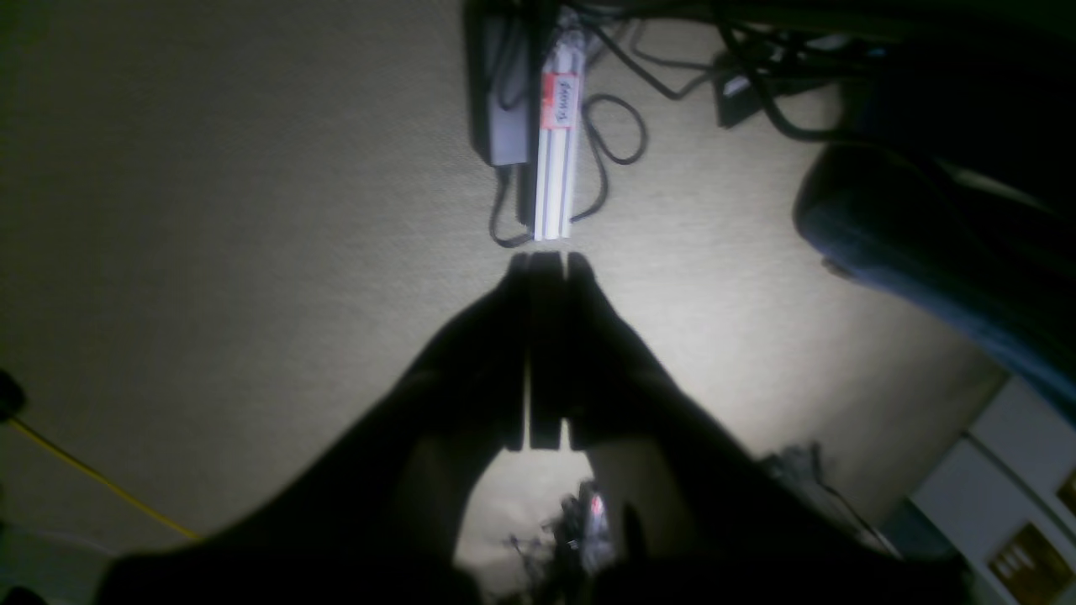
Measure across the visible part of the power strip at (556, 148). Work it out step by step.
Real size ~ 30.4 cm
Edges: (550, 240), (565, 32)
Size in pixels = sqrt((565 - 550)**2 + (240 - 32)**2) = 209 px
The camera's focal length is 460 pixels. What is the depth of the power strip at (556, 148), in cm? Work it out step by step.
Depth = focal length * real size / size in pixels = 460 * 30.4 / 209 = 66.9 cm
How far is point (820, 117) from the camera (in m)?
0.875
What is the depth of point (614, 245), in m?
0.900
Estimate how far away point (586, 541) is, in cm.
143.5
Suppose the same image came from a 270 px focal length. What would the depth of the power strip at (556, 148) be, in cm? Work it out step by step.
Depth = focal length * real size / size in pixels = 270 * 30.4 / 209 = 39.3 cm
